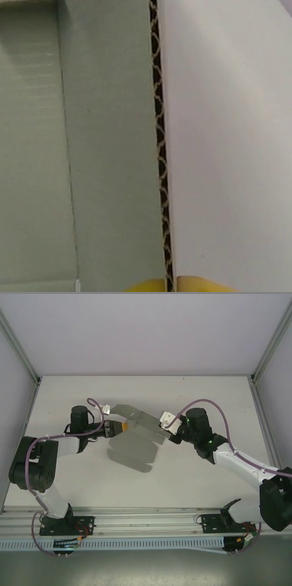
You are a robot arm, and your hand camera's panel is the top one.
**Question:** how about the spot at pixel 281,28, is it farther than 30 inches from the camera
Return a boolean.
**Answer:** false

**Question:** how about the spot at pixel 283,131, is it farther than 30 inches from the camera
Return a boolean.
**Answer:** false

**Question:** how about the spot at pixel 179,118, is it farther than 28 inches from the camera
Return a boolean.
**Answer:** false

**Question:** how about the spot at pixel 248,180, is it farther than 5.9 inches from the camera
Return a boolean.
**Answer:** true

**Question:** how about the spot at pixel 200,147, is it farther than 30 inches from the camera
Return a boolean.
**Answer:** false

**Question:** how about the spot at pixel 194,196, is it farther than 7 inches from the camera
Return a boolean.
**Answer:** true

